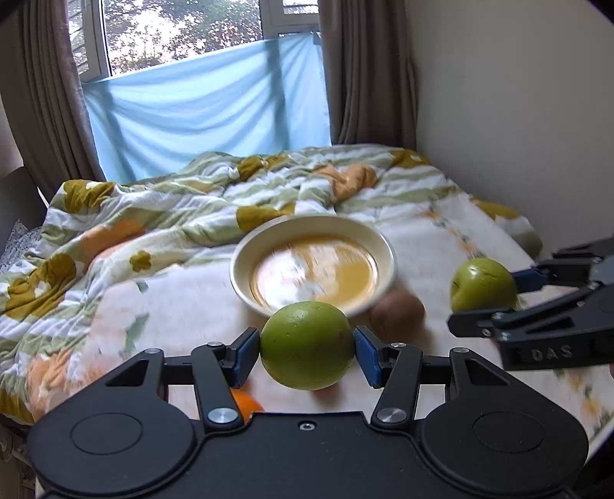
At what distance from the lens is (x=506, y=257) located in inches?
13.36

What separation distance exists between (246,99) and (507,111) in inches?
45.94

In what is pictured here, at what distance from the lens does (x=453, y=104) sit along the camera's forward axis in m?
0.901

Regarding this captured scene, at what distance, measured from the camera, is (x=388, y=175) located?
938 millimetres

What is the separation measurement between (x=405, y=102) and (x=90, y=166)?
1593 mm

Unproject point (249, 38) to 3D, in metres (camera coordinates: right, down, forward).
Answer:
(-0.288, -1.137, 1.051)

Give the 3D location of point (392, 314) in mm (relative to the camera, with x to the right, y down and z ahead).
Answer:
(78, 42, 254)

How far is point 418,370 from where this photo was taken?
82 millimetres

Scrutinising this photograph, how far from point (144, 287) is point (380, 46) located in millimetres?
1380

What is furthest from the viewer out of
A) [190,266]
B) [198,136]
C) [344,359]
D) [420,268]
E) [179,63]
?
[198,136]

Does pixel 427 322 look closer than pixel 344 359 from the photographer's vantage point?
No

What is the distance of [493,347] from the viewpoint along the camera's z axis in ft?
0.808

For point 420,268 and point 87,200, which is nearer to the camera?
point 420,268

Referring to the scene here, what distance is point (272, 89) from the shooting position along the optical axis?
1231 millimetres

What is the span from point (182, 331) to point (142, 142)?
1.383 meters

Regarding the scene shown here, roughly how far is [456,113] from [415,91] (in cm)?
30.9

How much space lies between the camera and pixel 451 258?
13.99 inches

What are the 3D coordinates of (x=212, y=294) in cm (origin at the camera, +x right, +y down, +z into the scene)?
(-11.9, 3.2, 34.3)

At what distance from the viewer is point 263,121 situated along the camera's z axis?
1.327m

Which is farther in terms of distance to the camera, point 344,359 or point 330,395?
point 330,395

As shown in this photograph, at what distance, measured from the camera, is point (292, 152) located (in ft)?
3.830

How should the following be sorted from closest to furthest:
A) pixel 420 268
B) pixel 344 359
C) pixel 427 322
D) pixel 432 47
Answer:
pixel 344 359
pixel 427 322
pixel 420 268
pixel 432 47

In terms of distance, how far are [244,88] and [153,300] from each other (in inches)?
50.08
